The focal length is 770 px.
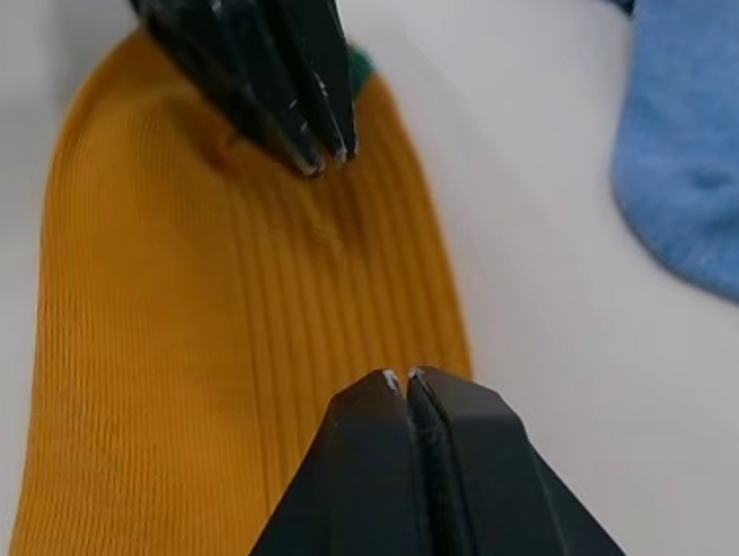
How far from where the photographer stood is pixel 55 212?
156 millimetres

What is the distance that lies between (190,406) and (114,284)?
0.030m

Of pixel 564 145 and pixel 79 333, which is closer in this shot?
pixel 79 333

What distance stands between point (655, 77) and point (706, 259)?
0.064 meters

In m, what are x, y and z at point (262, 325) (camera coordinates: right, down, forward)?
(-0.021, 0.009, 0.146)

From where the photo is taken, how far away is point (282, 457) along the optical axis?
5.16 inches

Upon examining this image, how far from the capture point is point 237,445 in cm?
13.1

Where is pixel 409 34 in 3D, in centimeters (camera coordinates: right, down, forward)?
(1.1, -6.9, 22.2)

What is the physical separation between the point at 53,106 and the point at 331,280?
8.5 cm

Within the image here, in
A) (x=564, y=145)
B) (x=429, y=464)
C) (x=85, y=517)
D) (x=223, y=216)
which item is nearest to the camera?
(x=429, y=464)

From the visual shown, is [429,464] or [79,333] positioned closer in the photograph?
[429,464]

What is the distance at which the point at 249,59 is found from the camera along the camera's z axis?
0.130m

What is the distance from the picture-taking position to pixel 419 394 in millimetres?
86

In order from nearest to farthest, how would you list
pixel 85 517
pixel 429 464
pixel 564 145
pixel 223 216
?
pixel 429 464, pixel 85 517, pixel 223 216, pixel 564 145

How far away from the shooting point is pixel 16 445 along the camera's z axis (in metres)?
0.127

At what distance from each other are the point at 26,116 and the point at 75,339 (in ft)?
0.229

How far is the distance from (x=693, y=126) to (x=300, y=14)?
0.400 ft

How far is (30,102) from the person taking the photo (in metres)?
0.182

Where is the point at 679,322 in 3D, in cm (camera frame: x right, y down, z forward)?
(6.7, 1.0, 16.8)

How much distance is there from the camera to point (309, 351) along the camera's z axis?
143 millimetres

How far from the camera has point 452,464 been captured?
0.072 meters

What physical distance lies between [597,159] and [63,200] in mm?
129

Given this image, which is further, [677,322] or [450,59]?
[450,59]
